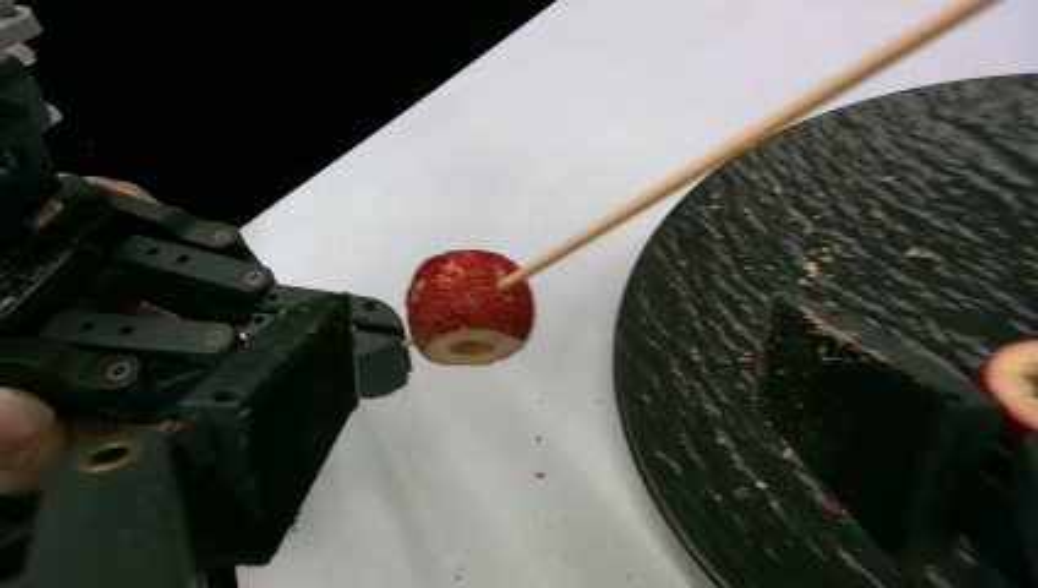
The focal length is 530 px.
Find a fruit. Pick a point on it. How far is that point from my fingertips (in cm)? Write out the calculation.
Where the fingertips would meet: pixel (559, 335), depth ≈ 11.2 cm
Fruit: pixel (471, 322), depth ≈ 13.1 cm
Ahead = object depth − fingertip depth = 13.1 − 11.2 = 1.9 cm
Right of the fingertips ≈ -2.0 cm
Down from the fingertips ≈ -0.2 cm
Total distance = √(ahead² + right² + down²) = √(1.9² + (-2.0)² + (-0.2)²) = 2.8 cm
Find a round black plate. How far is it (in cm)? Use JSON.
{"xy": [870, 214], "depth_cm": 19.0}
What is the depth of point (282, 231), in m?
0.428
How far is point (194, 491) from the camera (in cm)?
6.1
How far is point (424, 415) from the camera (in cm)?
23.9
